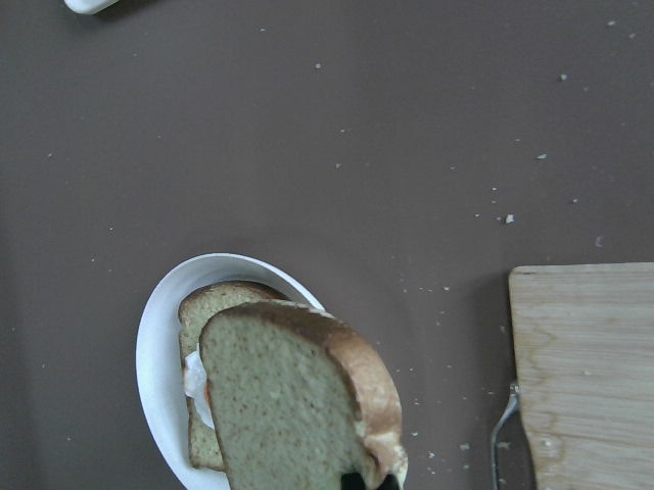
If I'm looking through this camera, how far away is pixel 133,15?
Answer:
38.4cm
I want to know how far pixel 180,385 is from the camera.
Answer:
38.8cm
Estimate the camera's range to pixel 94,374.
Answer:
45.8cm
